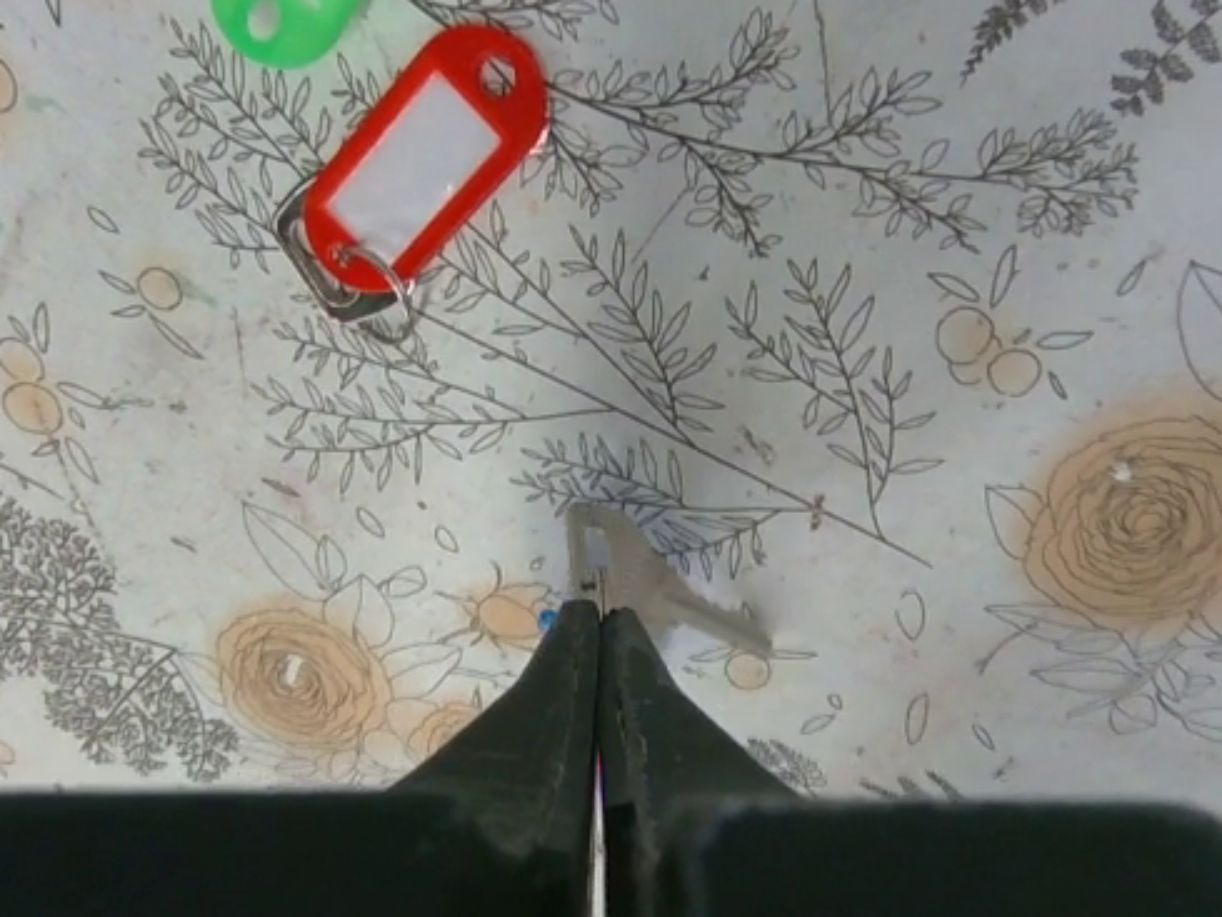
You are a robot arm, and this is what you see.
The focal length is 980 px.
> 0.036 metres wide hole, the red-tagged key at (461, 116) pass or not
Yep.
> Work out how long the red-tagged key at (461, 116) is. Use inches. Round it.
Along its longest axis, the red-tagged key at (461, 116) measures 2 inches.
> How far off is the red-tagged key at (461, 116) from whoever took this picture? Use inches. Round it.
The camera sees the red-tagged key at (461, 116) at a depth of 6 inches.
